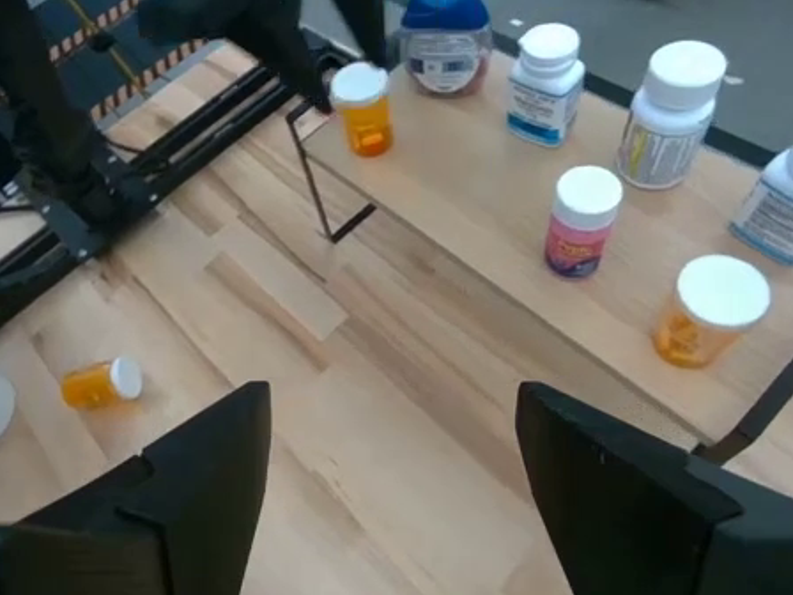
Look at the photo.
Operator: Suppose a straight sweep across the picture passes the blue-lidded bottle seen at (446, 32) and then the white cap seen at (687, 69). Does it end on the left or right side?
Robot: right
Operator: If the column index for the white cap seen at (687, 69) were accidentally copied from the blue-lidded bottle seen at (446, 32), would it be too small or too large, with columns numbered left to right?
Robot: too small
